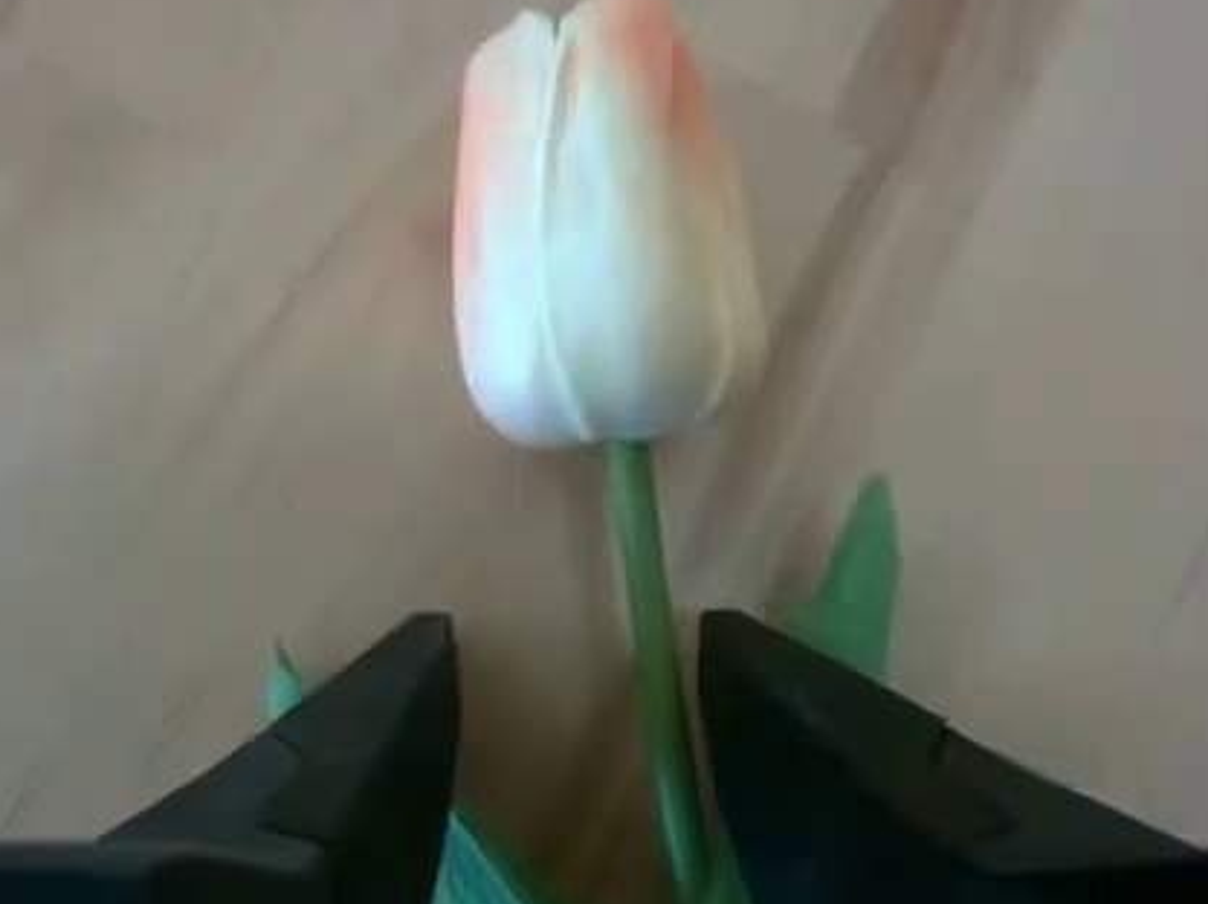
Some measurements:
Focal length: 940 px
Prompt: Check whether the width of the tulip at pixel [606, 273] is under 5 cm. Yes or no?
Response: yes

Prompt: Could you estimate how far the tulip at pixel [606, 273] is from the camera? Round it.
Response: Around 8 cm.

